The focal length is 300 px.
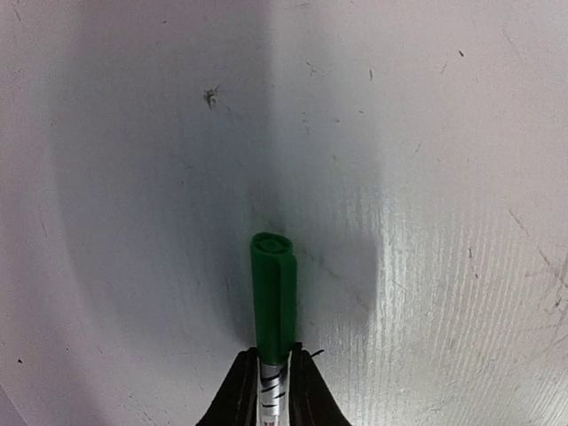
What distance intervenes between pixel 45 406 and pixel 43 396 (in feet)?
0.051

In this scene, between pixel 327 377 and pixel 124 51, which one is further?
pixel 327 377

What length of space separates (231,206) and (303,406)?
6.0cm

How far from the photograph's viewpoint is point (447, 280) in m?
0.090

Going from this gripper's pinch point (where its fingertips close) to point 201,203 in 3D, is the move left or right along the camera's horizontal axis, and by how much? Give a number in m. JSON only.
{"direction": "left", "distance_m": 0.023}

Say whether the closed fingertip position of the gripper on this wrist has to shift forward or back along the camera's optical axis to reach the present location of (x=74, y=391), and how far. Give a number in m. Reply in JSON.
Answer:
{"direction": "forward", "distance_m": 0.031}

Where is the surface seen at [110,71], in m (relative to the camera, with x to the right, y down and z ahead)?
(-0.056, -0.046, 0.084)

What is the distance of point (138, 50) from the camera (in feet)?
0.270

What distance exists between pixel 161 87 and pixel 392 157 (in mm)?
73

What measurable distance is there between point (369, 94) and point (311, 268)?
2.18 inches

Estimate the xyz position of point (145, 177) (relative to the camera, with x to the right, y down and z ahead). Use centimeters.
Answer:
(-4.2, -1.0, 9.1)

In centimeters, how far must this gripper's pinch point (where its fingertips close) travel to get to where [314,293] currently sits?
2.7

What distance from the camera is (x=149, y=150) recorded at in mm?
89

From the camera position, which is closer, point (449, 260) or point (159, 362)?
point (449, 260)

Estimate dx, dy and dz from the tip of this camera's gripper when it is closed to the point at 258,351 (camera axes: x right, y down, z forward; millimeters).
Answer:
(-6, -3, 2)

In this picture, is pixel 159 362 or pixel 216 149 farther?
pixel 159 362

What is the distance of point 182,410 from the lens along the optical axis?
0.115 m

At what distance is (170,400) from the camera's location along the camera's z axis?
114 millimetres

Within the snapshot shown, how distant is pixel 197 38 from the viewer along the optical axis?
80 mm

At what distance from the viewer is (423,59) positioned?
0.075 meters

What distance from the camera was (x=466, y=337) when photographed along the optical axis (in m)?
0.094

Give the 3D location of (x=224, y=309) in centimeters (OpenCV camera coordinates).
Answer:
(-1.8, 3.5, 9.9)

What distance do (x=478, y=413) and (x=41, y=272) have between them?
0.726ft

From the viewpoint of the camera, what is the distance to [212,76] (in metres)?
0.082

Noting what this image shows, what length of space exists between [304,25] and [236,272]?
79mm
